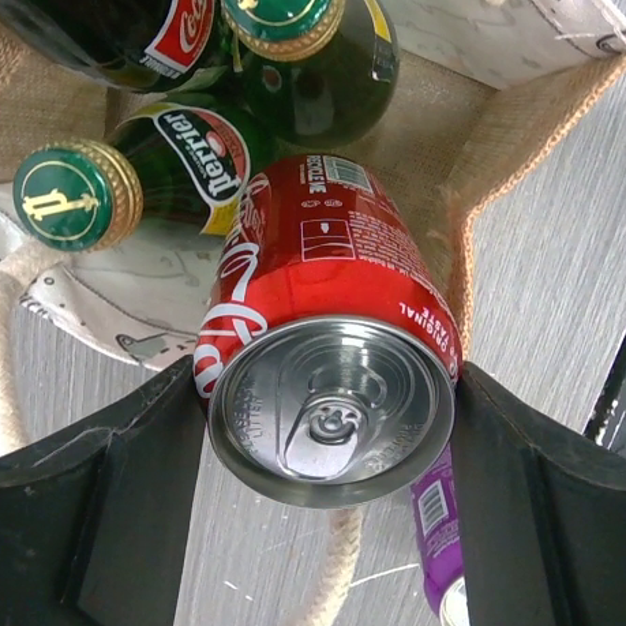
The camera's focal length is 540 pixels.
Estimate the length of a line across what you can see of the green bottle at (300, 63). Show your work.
Actual size ≈ 5.6 cm
Opposite edges: (243, 63), (398, 63)
Size in the image = 398 - 243 = 155 px
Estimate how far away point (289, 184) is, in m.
0.157
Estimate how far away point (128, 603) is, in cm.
8.8
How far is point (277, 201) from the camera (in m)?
0.149
